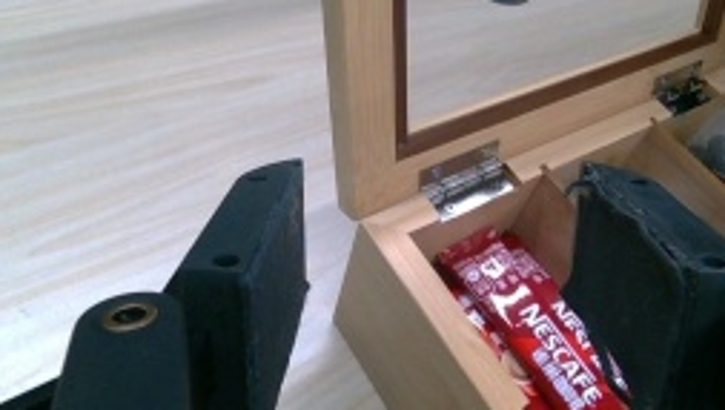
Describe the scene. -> A dark two-fingered gripper is positioned over an open wooden box on a pale wood-grain surface. The box has a hinged lid with a clear window, and red Nescafe sachets sit in one of its compartments.
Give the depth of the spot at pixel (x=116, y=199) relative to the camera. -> 29.1 cm.
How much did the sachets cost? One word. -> Unknown
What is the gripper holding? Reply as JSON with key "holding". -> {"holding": null}
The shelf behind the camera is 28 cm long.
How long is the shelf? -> The shelf is 28 cm long.
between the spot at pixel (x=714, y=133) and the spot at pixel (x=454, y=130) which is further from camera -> The spot at pixel (x=714, y=133).
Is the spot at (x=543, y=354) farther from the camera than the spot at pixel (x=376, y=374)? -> Nope.
